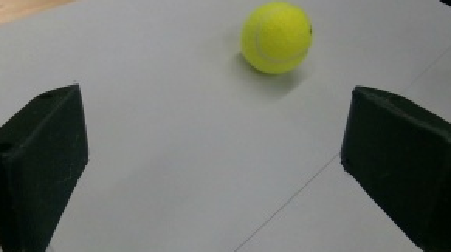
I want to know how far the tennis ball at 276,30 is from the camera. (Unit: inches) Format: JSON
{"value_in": 11}

